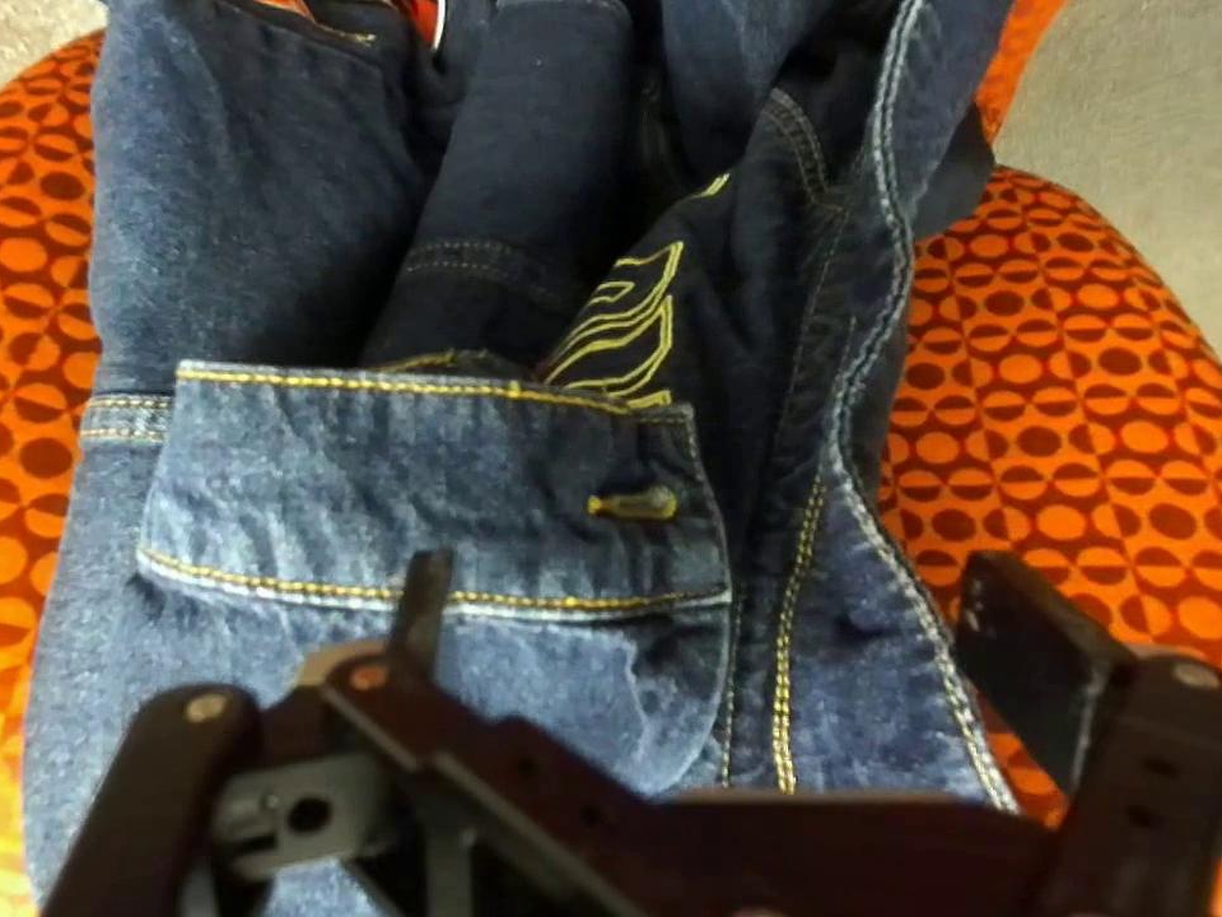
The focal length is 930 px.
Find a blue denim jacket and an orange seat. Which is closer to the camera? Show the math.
Blue denim jacket: at (628, 456), depth: about 18.7 cm
Orange seat: at (1081, 454), depth: about 29.2 cm
Comparison: 18.7 < 29.2
Answer: blue denim jacket
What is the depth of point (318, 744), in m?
0.11
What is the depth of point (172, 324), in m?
0.24
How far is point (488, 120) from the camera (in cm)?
30.6
